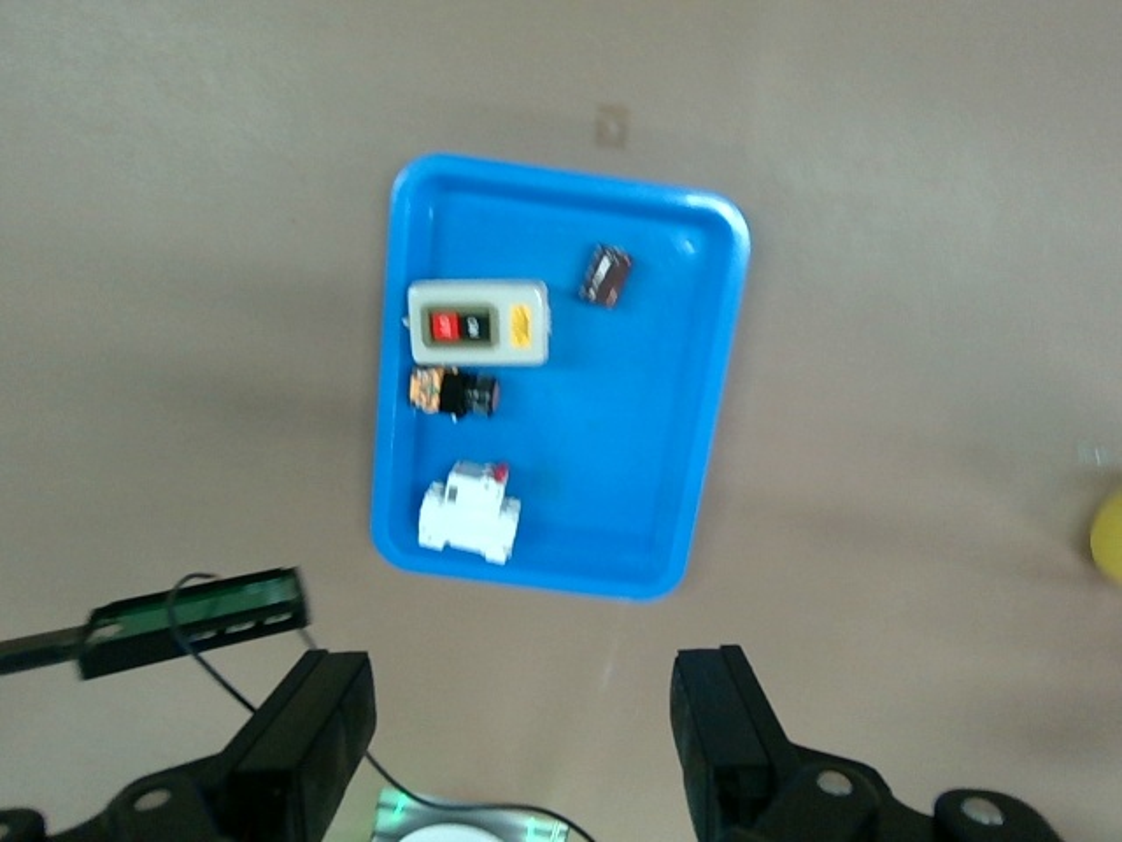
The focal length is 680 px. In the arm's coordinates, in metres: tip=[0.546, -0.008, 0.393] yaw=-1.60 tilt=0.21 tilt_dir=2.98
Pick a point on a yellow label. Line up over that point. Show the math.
Yellow label: at (519, 314)
Spot straight below the gripper: (566, 359)
Offset right in the picture ≈ -0.031 m
Offset up in the picture ≈ 0.043 m
Picture right, in the arm's axes = (cos(yaw), sin(yaw)) = (cos(-1.60), sin(-1.60)) = (-0.029, -1.000)
Picture up, in the arm's axes = (-sin(yaw), cos(yaw)) = (1.000, -0.029)
Move = offset right * picture right + offset up * picture up = -0.031 * (-0.029, -1.000) + 0.043 * (1.000, -0.029) = (0.044, 0.030) m
Target = tip + move = (0.546, -0.008) + (0.044, 0.030) = (0.590, 0.022) m
Length of the move = sqrt(0.044^2 + 0.030^2) = 0.053 m
Lined up already (within 0.02 m)? 0.053 >= 0.02, so no
